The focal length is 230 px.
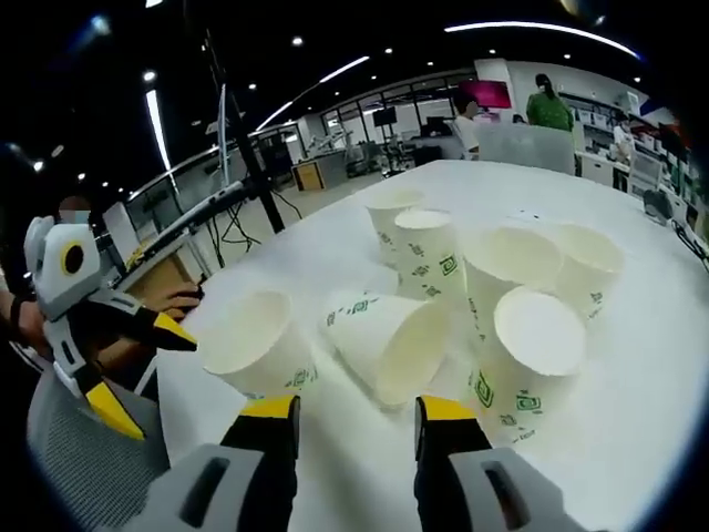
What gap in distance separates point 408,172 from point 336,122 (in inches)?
214.19

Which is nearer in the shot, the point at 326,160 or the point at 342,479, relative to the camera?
the point at 342,479

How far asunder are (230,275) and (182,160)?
5.76 metres

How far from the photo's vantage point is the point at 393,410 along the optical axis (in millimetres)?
149

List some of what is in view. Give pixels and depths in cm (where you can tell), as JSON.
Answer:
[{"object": "tipped cup", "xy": [386, 344], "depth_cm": 12.4}, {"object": "table", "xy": [654, 388]}]

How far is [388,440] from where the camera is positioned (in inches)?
5.14

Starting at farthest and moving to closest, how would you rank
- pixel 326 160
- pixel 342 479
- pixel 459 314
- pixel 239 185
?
pixel 326 160 → pixel 239 185 → pixel 459 314 → pixel 342 479

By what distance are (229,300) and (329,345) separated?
0.22m

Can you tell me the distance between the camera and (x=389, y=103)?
13.388 feet

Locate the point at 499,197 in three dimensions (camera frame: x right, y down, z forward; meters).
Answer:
(0.324, -0.192, 0.430)

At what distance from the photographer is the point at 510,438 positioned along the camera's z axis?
0.09m

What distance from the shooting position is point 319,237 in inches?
17.68

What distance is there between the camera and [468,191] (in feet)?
1.64

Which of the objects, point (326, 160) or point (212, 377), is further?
point (326, 160)

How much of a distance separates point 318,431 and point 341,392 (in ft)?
0.12

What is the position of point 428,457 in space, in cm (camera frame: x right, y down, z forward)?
(2.5, 6.0, 6.1)

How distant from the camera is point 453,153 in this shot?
10.101 ft

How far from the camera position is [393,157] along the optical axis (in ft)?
14.02
